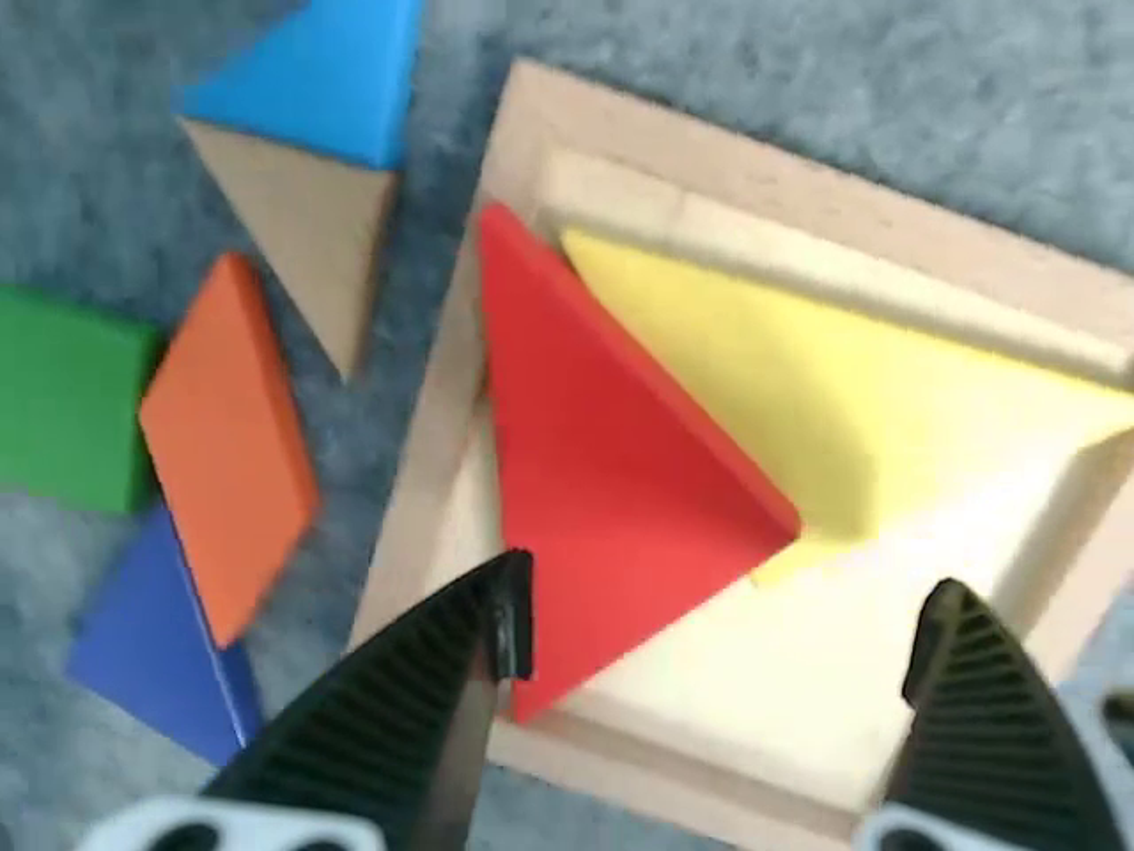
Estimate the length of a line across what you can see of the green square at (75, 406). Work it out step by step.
Physical span ~ 3.7 cm
Edge pixels: (69, 508), (82, 307)
Apparent span = sqrt((82 - 69)**2 + (508 - 307)**2) = 201 px
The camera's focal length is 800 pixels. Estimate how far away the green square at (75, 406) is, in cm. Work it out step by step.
Depth = focal length * physical span / apparent span = 800 * 3.7 / 201 = 14.7 cm
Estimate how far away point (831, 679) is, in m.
0.151
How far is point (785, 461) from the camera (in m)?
0.131
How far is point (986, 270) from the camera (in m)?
0.120
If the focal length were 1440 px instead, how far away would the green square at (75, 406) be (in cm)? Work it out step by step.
Depth = focal length * physical span / apparent span = 1440 * 3.7 / 201 = 26.5 cm
